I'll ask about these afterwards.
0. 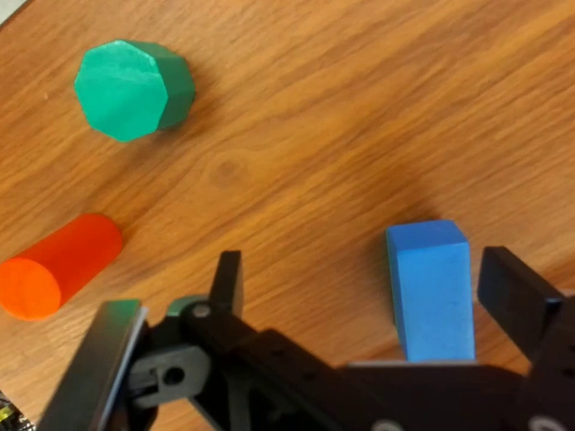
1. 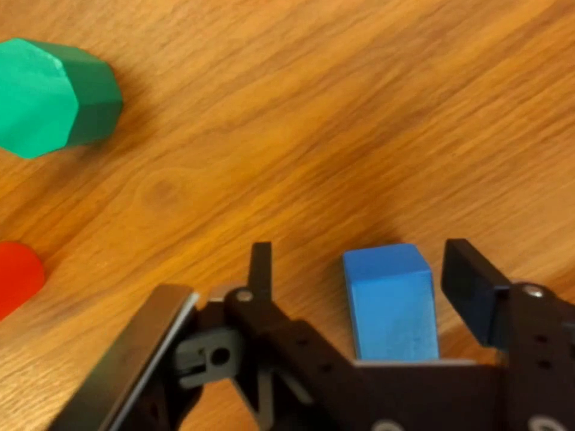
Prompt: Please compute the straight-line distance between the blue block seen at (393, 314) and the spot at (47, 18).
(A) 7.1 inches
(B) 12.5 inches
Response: A

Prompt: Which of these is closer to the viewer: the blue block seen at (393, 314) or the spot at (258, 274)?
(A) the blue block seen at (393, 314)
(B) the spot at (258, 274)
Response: B

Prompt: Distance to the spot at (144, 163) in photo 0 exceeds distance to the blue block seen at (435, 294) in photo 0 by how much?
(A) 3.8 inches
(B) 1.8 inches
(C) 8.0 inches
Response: B

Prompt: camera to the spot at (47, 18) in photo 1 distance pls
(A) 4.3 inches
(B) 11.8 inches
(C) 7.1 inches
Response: C

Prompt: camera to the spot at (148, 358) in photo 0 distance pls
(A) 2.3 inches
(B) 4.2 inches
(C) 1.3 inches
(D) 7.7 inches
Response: B

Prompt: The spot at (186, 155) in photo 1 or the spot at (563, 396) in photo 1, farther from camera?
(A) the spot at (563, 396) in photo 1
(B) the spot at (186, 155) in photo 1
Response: B

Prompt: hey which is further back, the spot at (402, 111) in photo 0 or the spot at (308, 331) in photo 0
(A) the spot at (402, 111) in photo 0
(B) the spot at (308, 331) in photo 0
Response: B

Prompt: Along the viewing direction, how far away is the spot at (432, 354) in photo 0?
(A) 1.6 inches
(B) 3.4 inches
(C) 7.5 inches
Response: C

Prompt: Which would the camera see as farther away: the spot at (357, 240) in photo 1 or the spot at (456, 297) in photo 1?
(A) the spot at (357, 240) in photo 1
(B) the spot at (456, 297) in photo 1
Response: A

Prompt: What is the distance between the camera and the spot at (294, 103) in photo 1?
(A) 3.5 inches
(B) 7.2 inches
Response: B

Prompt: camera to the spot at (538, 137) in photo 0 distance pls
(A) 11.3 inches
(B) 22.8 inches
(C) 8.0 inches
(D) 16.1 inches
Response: C

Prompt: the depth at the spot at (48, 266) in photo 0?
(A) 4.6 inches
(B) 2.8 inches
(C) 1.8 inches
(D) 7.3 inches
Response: D

